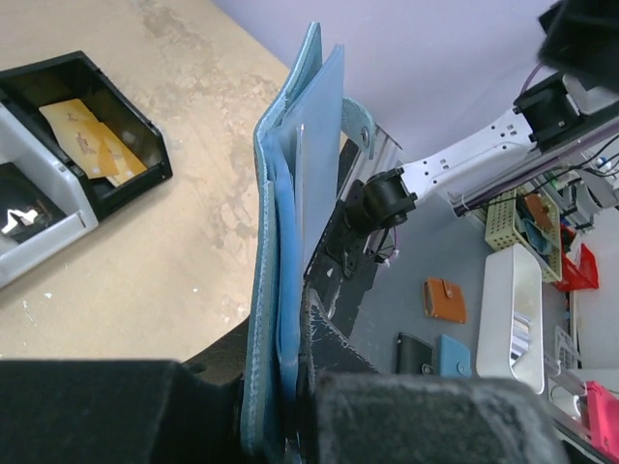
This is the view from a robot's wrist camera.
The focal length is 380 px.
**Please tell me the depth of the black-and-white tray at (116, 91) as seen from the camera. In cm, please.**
47.3

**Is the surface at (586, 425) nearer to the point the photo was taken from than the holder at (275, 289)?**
No.

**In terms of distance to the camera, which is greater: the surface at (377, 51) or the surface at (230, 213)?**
surface at (377, 51)

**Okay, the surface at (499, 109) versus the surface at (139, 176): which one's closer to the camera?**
surface at (139, 176)

